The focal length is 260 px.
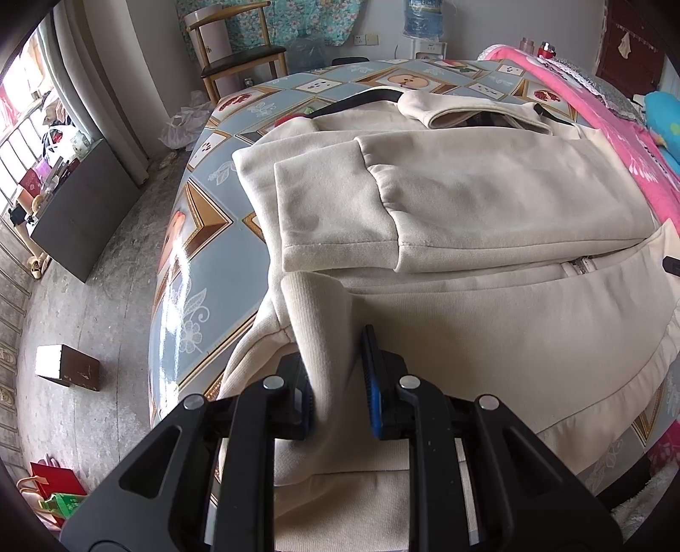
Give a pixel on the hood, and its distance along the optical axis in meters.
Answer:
(429,106), 0.213 meters

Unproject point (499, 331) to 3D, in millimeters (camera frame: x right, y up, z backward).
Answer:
(83, -32, -117)

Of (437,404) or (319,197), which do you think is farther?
(319,197)

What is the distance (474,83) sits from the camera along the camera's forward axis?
34.4 cm

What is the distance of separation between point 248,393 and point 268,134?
0.796 feet

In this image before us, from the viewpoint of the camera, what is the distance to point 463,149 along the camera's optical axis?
20.0cm

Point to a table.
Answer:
(204, 237)

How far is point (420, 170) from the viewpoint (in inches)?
7.22

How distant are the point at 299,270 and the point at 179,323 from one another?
0.098 metres

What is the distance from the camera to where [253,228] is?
0.613 ft

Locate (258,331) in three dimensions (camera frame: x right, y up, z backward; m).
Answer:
(-0.042, -0.031, -0.124)

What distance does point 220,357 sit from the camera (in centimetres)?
13.8

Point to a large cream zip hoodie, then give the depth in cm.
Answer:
(488, 204), 16.8 cm

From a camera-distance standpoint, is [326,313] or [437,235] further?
[437,235]

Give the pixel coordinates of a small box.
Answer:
[68,367]

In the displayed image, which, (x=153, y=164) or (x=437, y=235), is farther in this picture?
(x=153, y=164)

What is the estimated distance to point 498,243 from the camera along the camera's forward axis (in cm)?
14.0

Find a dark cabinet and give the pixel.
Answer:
(85, 212)

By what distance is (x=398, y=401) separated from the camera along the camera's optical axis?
7.4cm

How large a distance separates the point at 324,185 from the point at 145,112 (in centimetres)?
157.5

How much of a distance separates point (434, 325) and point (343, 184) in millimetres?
109

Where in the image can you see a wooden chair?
(238,55)

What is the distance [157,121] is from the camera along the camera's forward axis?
1020mm
